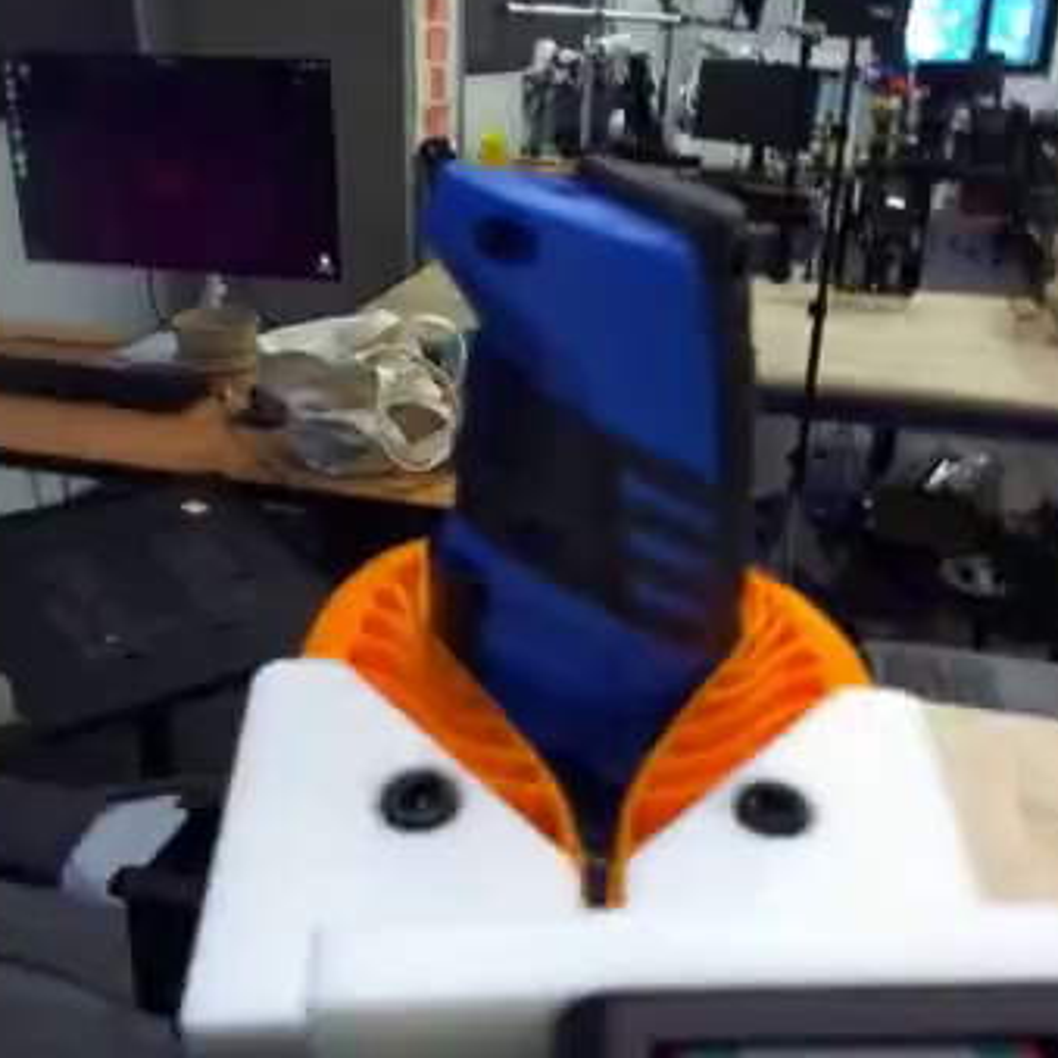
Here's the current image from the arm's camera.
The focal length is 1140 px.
Query: the dark monitor @ [170, 142], width
Result: 32 centimetres
